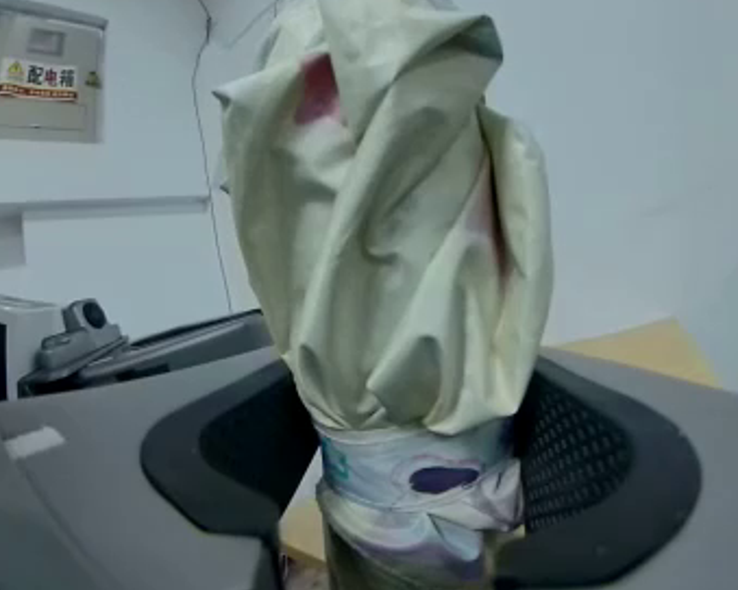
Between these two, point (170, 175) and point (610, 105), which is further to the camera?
point (170, 175)

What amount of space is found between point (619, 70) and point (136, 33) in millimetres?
1705

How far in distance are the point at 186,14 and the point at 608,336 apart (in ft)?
6.608

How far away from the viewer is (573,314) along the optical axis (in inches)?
27.35

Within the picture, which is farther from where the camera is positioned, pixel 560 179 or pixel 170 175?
pixel 170 175

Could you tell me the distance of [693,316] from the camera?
21.20 inches

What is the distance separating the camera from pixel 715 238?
0.466 meters

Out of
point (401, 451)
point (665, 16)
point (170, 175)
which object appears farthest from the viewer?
point (170, 175)

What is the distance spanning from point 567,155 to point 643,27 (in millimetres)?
347

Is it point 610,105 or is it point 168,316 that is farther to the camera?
point 168,316

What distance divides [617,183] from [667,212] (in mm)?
126

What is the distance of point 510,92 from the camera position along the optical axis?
609 millimetres

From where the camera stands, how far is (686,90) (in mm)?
393

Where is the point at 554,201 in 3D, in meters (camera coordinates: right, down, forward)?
(0.413, -0.190, 0.640)

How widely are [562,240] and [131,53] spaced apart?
64.63 inches

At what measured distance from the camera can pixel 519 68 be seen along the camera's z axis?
1.889 feet

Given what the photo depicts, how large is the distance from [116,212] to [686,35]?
1.687 metres

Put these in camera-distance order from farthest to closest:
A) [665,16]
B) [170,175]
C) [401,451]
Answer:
[170,175] → [665,16] → [401,451]

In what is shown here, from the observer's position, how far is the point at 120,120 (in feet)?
3.127

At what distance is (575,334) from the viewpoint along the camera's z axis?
0.701 m

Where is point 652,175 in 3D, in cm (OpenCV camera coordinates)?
(58.7, -20.9, 50.2)

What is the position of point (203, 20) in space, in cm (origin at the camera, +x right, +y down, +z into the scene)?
(-86.4, -123.1, 114.7)

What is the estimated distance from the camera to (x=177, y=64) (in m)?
1.087
